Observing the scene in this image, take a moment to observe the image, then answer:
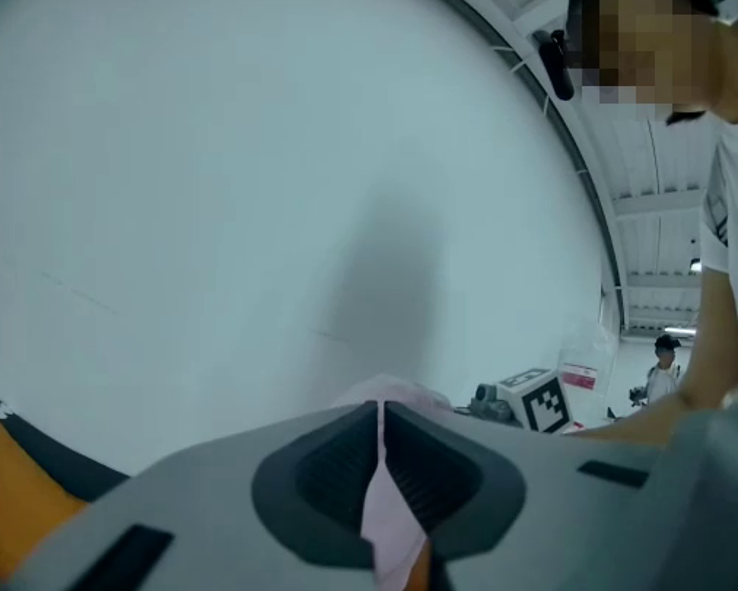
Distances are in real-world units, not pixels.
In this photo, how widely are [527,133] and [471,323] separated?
978 millimetres

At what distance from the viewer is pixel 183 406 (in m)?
0.264

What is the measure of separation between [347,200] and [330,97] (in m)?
0.240

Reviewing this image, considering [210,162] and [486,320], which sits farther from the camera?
[486,320]

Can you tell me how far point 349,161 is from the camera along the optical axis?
384mm

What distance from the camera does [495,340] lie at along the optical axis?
59.1 cm

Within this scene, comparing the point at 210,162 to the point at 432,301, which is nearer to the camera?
the point at 210,162

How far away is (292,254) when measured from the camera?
13.58 inches

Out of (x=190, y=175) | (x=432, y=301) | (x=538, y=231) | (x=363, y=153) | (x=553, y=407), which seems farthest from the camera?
(x=538, y=231)

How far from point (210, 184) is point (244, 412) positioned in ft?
1.193

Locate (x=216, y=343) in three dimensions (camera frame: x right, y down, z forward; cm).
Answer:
(-22.8, 7.3, 29.1)

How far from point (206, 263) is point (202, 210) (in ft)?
0.267

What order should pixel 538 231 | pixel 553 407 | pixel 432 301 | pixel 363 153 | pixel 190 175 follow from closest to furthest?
1. pixel 553 407
2. pixel 190 175
3. pixel 363 153
4. pixel 432 301
5. pixel 538 231

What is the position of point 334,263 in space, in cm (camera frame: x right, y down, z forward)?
(-6.0, -5.6, 37.7)

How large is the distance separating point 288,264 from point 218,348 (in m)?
0.168

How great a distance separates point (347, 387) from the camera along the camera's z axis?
38.6 cm

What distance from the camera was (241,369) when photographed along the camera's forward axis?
30.8 cm

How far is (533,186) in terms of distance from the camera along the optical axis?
0.727m

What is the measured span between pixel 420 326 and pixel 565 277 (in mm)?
1004

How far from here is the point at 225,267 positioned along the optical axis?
29.8cm

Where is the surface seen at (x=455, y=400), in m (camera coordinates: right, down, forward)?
(0.224, 0.275, 0.519)

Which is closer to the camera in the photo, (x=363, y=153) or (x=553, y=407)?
(x=553, y=407)

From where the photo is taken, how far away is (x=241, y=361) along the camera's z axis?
30.9 cm
